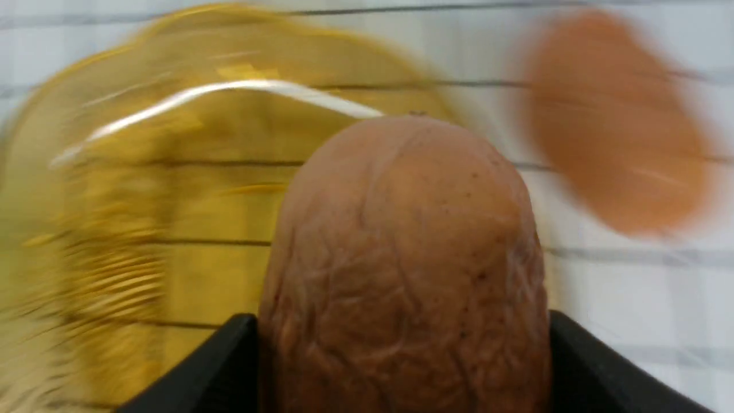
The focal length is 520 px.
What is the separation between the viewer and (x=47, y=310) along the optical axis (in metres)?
0.24

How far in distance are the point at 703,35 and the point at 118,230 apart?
29.1 cm

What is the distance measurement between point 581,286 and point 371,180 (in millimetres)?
171

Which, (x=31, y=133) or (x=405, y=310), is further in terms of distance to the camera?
(x=31, y=133)

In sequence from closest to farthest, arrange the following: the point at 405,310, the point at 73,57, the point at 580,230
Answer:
the point at 405,310
the point at 580,230
the point at 73,57

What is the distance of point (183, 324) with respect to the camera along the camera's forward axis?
0.24 metres

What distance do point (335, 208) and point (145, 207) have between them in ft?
0.62

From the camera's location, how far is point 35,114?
25.7 cm

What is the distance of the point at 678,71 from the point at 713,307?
0.11 meters

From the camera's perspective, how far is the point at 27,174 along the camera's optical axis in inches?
9.73

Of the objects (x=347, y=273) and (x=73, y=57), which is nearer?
(x=347, y=273)

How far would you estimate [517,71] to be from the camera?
250 millimetres

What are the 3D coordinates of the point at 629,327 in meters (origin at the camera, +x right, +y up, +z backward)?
(0.109, -0.048, -0.226)

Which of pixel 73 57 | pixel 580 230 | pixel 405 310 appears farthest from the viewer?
pixel 73 57

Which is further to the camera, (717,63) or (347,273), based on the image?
(717,63)

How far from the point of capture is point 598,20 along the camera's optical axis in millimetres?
251

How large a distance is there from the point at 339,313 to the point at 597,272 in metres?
0.18

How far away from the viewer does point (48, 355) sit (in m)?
0.24

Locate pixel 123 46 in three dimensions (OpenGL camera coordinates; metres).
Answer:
(-0.128, 0.085, -0.263)

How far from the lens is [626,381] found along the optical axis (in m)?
0.08

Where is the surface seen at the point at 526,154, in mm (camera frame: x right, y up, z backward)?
(69, 29, -242)

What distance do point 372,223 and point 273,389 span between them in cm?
3.6

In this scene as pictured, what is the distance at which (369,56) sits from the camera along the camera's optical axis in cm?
25.4
